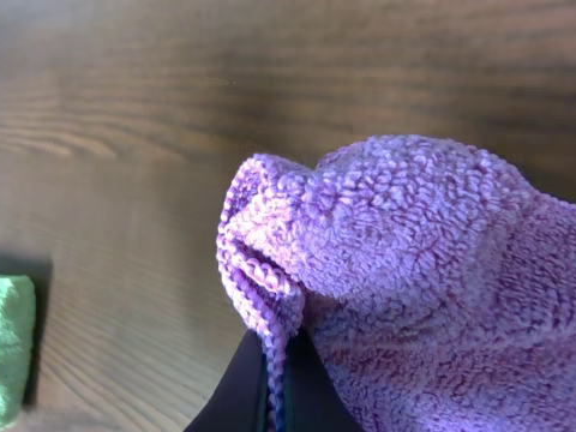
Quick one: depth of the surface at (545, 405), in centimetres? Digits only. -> 10.1
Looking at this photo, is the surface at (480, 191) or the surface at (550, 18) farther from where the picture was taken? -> surface at (550, 18)
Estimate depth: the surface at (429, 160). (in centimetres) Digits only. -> 8.5
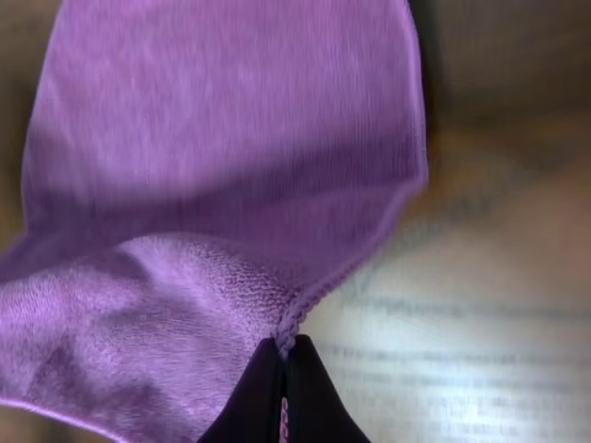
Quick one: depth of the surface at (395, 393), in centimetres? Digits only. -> 19.4
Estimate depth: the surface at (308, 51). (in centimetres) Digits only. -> 18.9
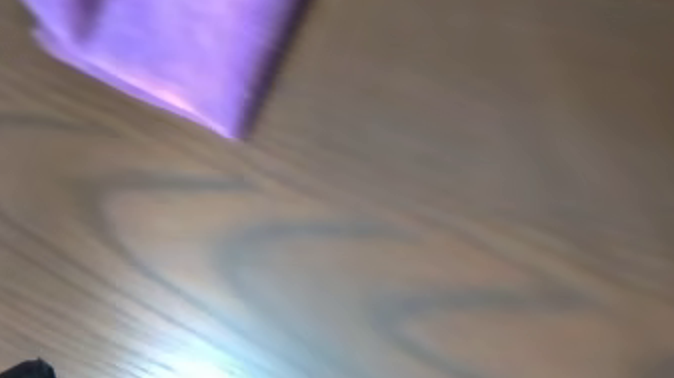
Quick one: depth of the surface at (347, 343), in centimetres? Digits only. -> 35.7
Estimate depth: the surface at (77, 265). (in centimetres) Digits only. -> 39.9
